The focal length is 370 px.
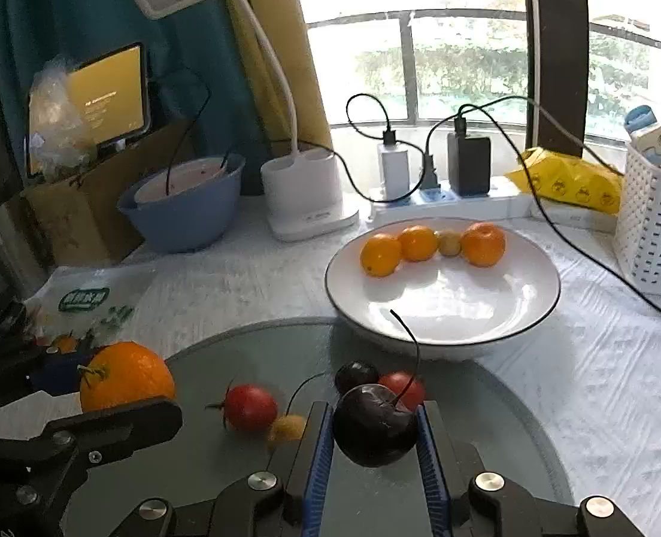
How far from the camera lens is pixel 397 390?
0.601 feet

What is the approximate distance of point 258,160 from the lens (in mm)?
497

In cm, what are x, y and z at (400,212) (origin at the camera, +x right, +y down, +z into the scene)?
(7.2, -6.0, 37.9)

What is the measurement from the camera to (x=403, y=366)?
0.755 ft

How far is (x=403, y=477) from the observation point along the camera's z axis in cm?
16.4

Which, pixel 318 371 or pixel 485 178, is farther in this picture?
pixel 485 178

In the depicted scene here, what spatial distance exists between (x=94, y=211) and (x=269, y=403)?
0.35m

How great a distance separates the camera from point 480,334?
233 millimetres

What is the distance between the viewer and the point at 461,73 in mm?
1576

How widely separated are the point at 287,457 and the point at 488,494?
52mm

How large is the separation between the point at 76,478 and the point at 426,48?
1.95 metres

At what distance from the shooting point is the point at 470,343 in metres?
0.19

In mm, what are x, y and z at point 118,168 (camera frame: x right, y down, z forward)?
(-280, -138, 418)

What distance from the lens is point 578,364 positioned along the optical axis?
19.9 centimetres

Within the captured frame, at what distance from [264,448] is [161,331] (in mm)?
167

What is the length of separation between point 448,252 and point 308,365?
16.0 cm

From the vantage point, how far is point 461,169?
1.196 ft

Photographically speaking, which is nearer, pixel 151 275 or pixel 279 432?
pixel 279 432

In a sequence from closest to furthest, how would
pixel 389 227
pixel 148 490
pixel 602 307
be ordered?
pixel 148 490 → pixel 602 307 → pixel 389 227

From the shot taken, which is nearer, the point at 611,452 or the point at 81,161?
the point at 611,452

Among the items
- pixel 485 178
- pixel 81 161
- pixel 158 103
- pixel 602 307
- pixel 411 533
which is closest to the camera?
pixel 411 533

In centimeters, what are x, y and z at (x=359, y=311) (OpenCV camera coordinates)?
(2.1, 3.1, 26.6)

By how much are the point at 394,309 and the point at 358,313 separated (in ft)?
0.10
